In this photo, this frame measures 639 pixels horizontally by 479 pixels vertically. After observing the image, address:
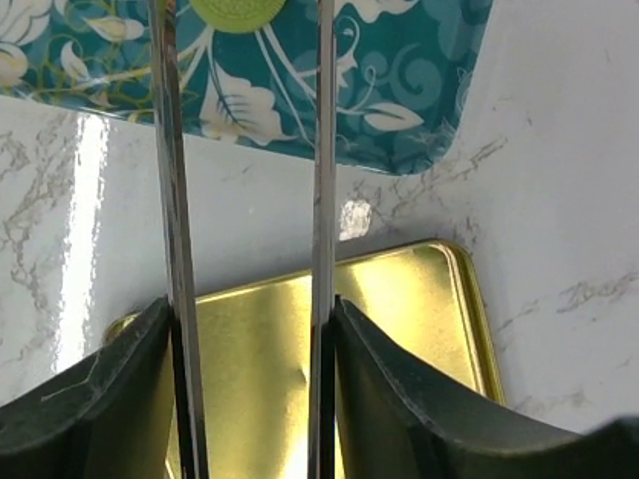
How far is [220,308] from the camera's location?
11.14 inches

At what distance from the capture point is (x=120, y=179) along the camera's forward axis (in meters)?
0.269

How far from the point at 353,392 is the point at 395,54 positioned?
189mm

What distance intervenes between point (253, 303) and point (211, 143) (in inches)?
3.06

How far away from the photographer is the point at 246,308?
0.932 ft

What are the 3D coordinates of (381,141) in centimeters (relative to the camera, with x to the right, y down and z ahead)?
(2.7, -4.4, 27.1)

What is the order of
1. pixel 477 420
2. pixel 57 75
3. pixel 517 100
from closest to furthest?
pixel 477 420, pixel 57 75, pixel 517 100

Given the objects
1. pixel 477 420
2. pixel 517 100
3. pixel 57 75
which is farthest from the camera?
pixel 517 100

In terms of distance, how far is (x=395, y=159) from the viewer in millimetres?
269

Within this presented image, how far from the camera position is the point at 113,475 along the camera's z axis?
0.267 feet

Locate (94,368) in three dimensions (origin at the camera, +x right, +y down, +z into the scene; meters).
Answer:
(-0.037, 0.021, 0.096)

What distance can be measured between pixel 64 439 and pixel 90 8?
232mm

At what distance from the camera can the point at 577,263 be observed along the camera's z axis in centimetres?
29.4

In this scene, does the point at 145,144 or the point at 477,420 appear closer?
the point at 477,420

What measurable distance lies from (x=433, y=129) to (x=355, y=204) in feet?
0.157

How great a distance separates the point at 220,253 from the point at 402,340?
9.7 centimetres

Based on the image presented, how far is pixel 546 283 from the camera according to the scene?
0.967 feet

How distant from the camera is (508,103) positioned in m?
0.275

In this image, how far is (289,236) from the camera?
0.921 feet

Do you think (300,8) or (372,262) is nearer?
(300,8)

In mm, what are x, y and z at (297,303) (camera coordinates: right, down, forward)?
(-11, 30, 286)

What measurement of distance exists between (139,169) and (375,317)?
0.428 ft
